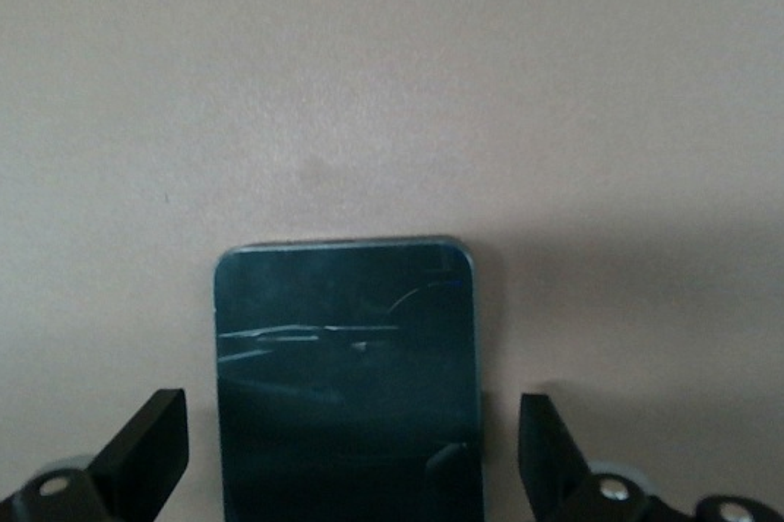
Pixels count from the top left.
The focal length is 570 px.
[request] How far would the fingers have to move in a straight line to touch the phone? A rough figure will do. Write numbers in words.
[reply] one centimetre
